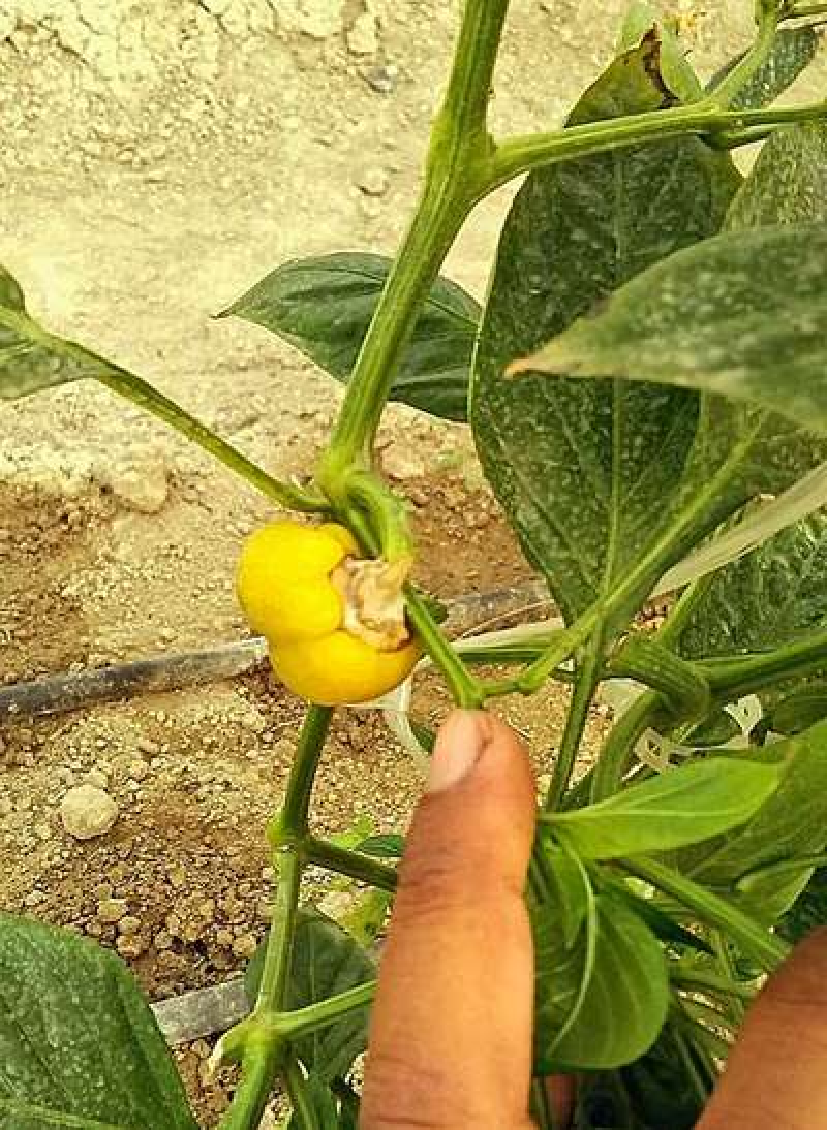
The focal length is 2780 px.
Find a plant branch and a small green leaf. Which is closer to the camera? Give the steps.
Plant branch: at (575, 719), depth ≈ 42.8 cm
Small green leaf: at (346, 319), depth ≈ 50.5 cm
Comparison: 42.8 < 50.5
Closer to the camera: plant branch
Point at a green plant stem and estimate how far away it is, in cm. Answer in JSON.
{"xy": [211, 443], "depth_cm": 40.9}
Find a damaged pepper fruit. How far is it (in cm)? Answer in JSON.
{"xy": [327, 612], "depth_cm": 38.5}
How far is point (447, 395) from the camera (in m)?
0.51
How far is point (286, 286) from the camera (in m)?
0.51
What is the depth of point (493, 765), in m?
0.39
